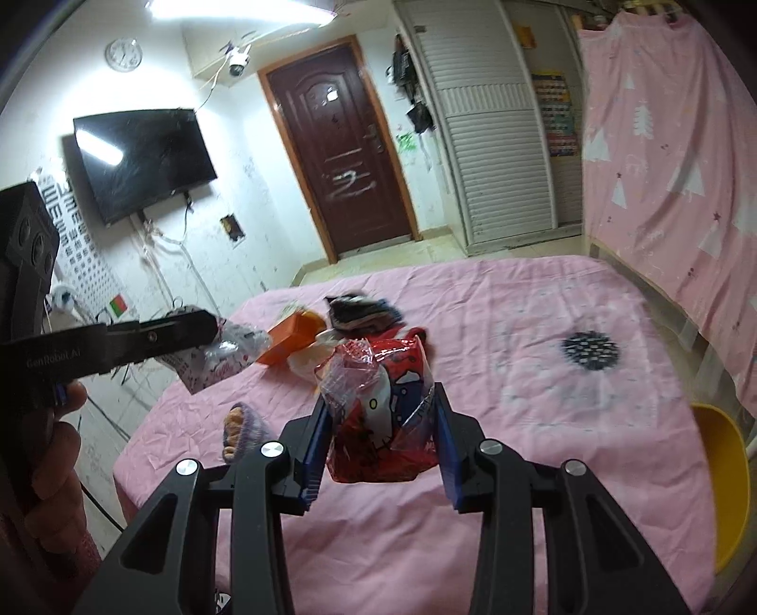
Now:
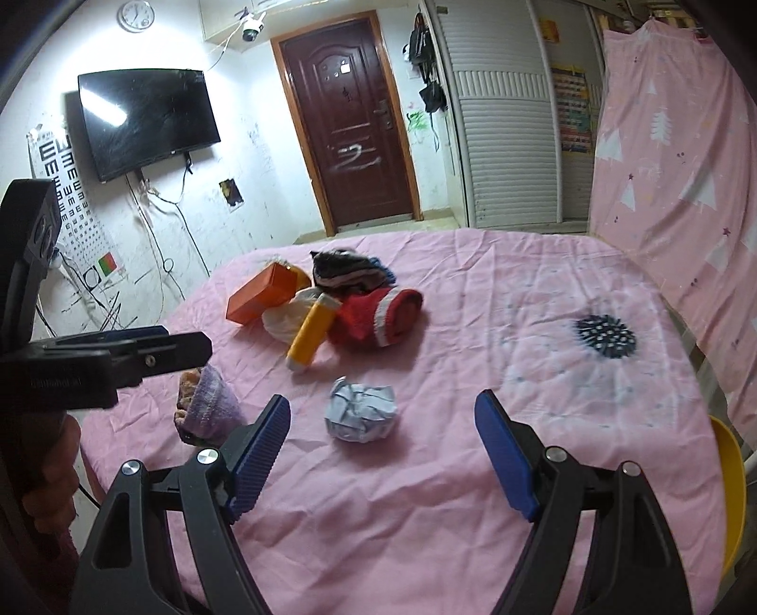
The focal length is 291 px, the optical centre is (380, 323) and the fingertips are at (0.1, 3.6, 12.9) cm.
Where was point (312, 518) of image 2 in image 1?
[353, 524]
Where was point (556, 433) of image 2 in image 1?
[544, 440]
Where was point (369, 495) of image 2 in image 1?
[397, 501]
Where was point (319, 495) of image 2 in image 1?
[356, 505]
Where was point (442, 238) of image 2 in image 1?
[441, 272]
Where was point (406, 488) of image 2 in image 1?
[426, 493]
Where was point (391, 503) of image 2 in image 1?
[414, 505]
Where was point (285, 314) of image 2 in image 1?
[309, 358]
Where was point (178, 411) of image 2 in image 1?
[226, 448]
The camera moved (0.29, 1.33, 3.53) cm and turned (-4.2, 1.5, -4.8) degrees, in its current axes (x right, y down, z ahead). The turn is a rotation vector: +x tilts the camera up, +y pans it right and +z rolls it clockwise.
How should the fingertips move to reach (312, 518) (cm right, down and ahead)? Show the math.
In image 1: (353, 524)
Lens distortion: too large to triangulate
Depth by eye ≈ 11.1 cm
Right of the camera ≈ -3.2 cm
Down from the camera ≈ 9.2 cm
From the fingertips = (right, down, depth) - fingertips = (-3.2, 9.2, 11.1) - (0.1, 3.6, 12.9) = (-3.3, 5.6, -1.8) cm
Would the fingertips close on that exact spot? no
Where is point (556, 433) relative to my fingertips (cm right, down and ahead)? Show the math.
In image 1: (544, 440)
Lens distortion: significant, but it mostly cancels in the depth
Without the rotation = (544, 440) rotated by (4.2, -1.5, 4.8) degrees = (521, 427)
Disparity in x = 521 - 556 = -35 px
Pixels from centre = 521 - 380 = 141 px
Depth = (focal length · move right - pixels from centre · move ahead) / disparity = (291 · 0.29 - 141 · 3.53) / (-35) = (84.39 - 497.73) / (-35) = -413.34 / (-35) = 11.8 cm
Right of the camera ≈ 8.8 cm
Down from the camera ≈ 5.5 cm
From the fingertips = (right, down, depth) - fingertips = (8.8, 5.5, 11.8) - (0.1, 3.6, 12.9) = (8.7, 1.9, -1.1) cm
Would the fingertips close on that exact spot? no
